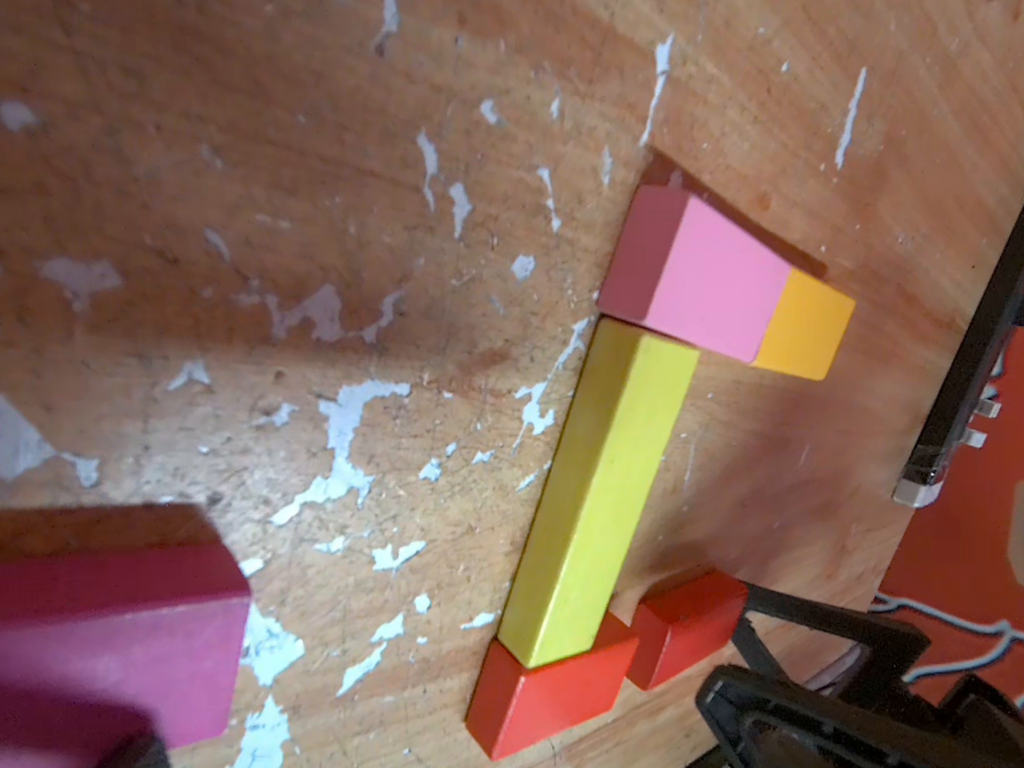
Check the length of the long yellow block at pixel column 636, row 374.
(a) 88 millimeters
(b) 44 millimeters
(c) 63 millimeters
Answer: (a)
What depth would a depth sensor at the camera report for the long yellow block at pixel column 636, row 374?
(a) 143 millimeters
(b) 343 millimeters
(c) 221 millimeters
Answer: (a)
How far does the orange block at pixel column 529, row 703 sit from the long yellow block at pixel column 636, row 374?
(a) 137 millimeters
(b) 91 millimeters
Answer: (b)
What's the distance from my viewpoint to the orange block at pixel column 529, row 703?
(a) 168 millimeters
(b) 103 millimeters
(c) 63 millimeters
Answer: (a)
